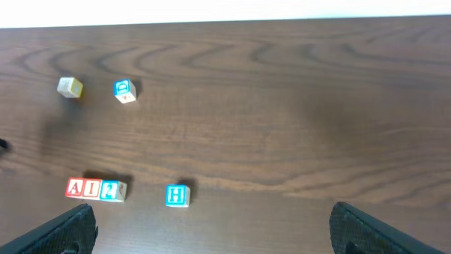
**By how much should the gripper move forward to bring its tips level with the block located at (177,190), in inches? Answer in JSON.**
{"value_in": 9.0}

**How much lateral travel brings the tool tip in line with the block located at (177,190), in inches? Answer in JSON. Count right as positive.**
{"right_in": -2.0}

